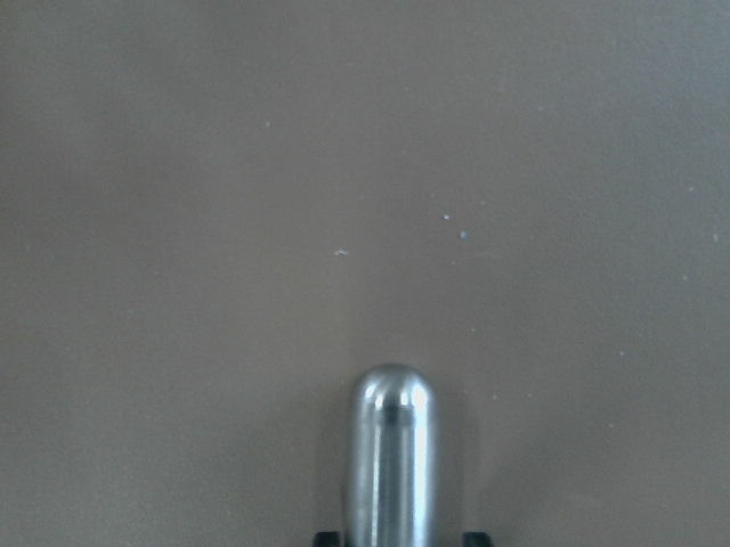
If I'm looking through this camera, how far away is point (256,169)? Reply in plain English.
From the viewpoint of this photo, point (256,169) is 153 mm away.
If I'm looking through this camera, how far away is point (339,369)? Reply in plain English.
From the viewpoint of this photo, point (339,369) is 156 mm away.
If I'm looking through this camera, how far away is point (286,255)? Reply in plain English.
From the viewpoint of this photo, point (286,255) is 154 mm away.
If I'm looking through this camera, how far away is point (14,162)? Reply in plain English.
From the viewpoint of this photo, point (14,162) is 155 mm away.
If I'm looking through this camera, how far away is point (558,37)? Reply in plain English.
From the viewpoint of this photo, point (558,37) is 147 mm away.
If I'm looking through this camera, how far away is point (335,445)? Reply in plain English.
From the viewpoint of this photo, point (335,445) is 158 mm away.
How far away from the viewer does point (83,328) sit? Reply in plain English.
The z-distance from the camera to point (83,328) is 158 mm.
